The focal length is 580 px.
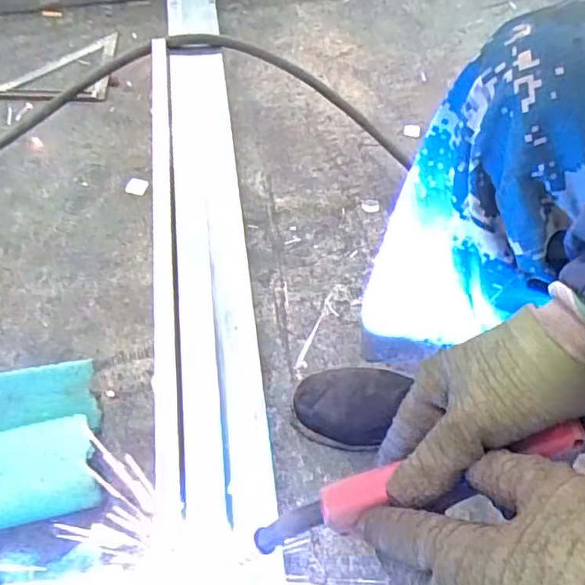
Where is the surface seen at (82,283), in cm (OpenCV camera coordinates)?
(-28.8, -1.2, 79.2)

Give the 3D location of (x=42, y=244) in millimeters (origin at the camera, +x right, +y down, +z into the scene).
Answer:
(-357, -69, 824)

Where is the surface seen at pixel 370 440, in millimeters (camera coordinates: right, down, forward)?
(90, 171, 659)

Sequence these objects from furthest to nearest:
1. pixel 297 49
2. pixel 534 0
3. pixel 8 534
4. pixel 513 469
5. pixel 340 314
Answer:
1. pixel 534 0
2. pixel 297 49
3. pixel 340 314
4. pixel 8 534
5. pixel 513 469

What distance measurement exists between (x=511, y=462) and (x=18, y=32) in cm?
115.8

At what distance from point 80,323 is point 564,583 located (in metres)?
0.671

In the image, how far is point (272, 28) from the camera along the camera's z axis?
1.153 meters

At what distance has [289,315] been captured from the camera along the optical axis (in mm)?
786

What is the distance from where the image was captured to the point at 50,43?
1063mm

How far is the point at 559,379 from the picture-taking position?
28.2 centimetres

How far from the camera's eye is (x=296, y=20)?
3.837 ft

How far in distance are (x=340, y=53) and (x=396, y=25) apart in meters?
0.157

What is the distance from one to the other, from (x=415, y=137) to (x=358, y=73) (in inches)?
7.35

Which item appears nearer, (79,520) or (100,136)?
(79,520)

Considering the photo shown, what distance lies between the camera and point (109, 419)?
2.259ft

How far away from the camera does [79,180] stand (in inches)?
35.48

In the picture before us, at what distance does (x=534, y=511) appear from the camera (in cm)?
23.2

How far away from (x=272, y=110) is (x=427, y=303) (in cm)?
60.8

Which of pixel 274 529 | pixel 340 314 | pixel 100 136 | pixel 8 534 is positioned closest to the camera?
pixel 274 529

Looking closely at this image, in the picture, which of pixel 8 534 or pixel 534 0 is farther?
pixel 534 0

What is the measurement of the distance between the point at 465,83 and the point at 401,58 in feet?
2.661

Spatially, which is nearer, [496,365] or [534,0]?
[496,365]

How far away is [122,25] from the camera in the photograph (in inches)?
44.59
